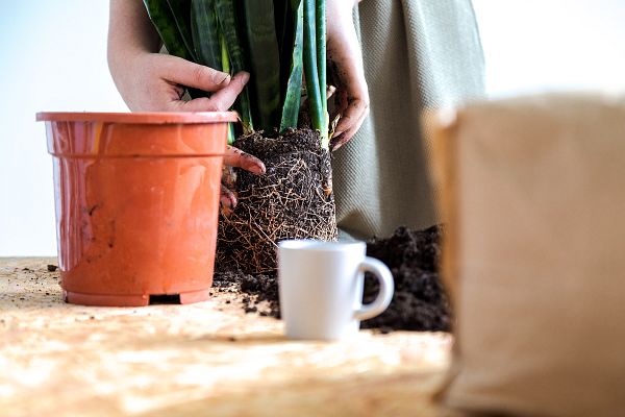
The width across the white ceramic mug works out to 0.093 m.
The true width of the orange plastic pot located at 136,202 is 0.180 m.
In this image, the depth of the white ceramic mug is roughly 1.098 m.
